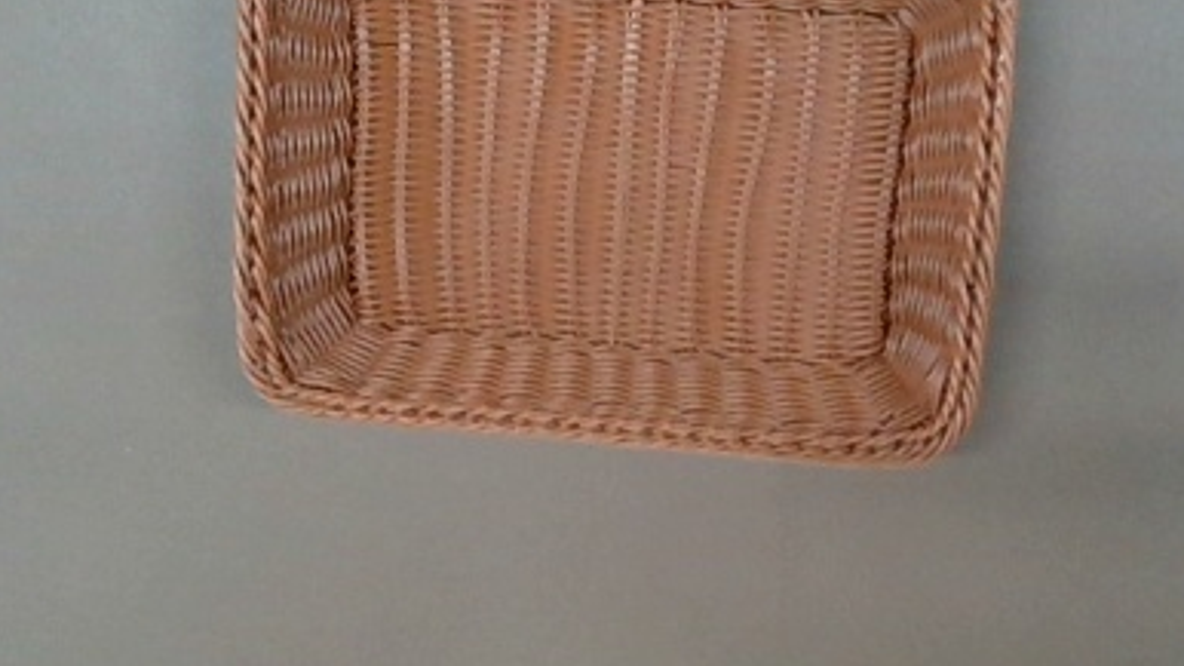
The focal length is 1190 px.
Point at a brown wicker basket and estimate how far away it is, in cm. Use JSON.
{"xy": [611, 167], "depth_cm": 59.5}
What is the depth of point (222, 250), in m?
0.607
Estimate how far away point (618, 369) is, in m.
0.598
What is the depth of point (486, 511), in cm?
62.4
